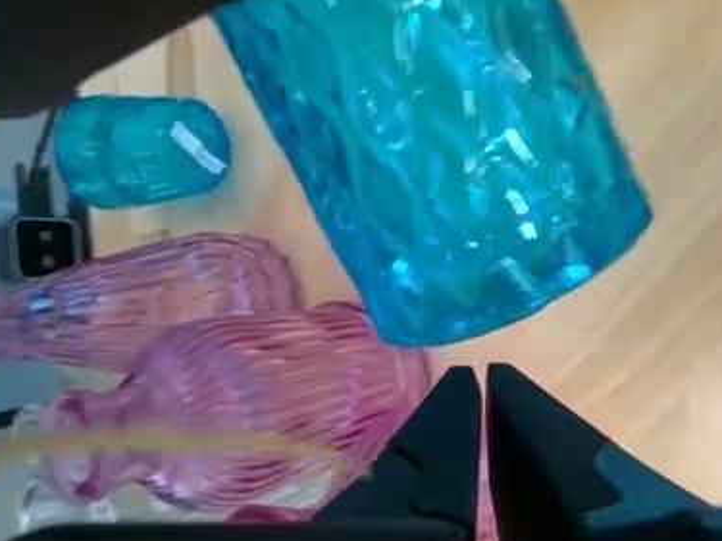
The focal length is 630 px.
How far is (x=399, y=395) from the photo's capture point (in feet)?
0.753

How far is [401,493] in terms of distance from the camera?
61 millimetres

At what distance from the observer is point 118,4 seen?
53 millimetres

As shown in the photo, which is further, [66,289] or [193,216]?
[193,216]

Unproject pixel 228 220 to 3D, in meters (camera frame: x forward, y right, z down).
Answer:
(0.390, -0.080, -0.030)

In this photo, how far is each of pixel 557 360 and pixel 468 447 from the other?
0.157 meters

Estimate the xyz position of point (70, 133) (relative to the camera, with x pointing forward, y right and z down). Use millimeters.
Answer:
(367, -162, -76)

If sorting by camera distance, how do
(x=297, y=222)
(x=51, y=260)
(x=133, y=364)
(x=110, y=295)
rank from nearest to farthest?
(x=133, y=364) → (x=110, y=295) → (x=297, y=222) → (x=51, y=260)

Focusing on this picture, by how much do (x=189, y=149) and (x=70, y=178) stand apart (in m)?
0.072

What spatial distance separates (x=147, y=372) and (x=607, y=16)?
0.187m

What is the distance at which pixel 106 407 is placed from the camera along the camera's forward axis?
18.1 cm

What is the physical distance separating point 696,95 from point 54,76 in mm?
189

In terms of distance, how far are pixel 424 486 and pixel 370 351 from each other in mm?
163

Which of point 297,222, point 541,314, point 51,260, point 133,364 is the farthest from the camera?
point 51,260

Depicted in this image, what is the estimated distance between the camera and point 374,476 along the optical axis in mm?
66

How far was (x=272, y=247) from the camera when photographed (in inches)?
11.57

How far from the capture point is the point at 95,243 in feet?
1.576

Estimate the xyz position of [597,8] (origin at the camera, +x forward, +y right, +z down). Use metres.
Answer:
(0.207, 0.081, -0.089)

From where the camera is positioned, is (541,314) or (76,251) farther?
(76,251)

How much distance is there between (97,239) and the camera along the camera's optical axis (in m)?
0.480

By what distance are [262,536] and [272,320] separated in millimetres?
186

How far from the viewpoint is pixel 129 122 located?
360 mm

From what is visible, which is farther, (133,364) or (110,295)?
(110,295)
